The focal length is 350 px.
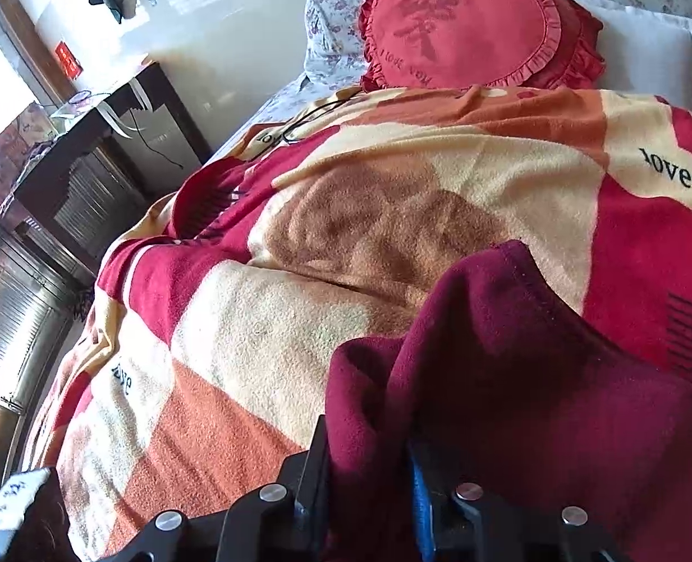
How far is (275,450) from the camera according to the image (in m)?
0.17

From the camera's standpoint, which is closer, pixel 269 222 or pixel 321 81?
pixel 269 222

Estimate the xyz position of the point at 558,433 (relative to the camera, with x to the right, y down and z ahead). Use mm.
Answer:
(81, 55, 104)

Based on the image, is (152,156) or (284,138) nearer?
(284,138)

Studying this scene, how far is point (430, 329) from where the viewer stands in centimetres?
10.8

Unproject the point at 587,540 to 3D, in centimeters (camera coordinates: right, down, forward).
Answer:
(5.0, 5.1, 4.2)

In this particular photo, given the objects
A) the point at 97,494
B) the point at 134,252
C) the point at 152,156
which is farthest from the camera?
the point at 152,156

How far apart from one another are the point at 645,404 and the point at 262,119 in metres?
0.75

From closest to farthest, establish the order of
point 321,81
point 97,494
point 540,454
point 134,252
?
point 540,454 → point 97,494 → point 134,252 → point 321,81

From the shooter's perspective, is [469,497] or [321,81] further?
[321,81]

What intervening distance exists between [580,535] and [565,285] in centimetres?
18.1

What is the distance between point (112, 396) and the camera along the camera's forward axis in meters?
0.25

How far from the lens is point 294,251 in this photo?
0.825ft

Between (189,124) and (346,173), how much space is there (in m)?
1.61

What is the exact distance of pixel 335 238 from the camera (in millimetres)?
243

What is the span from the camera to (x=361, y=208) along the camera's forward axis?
240 millimetres

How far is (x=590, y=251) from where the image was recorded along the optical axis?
0.19 metres

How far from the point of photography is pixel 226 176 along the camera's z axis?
1.347 feet

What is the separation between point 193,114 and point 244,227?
1.54m

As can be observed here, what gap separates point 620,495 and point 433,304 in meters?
0.11

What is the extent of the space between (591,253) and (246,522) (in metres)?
0.24

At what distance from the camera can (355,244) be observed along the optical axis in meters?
0.24

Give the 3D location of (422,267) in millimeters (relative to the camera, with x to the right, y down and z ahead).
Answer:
(50, -9, 223)
